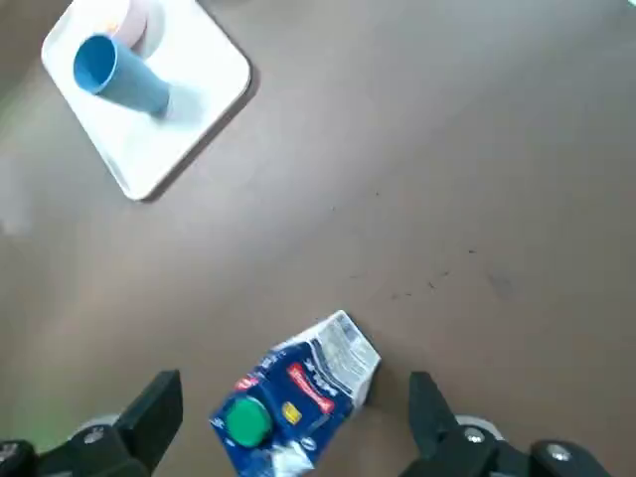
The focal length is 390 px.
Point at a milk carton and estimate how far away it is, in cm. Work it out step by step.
Location: (294, 402)
Edges: (260, 361), (332, 436)
Apparent size = sqrt((332 - 260)^2 + (436 - 361)^2) = 104 px
True size: about 7.7 cm
Depth = focal length * true size / apparent size = 390 * 7.7 / 104 = 28.9 cm
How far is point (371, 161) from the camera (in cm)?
45.6
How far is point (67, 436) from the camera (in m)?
0.592
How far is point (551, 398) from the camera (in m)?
0.376
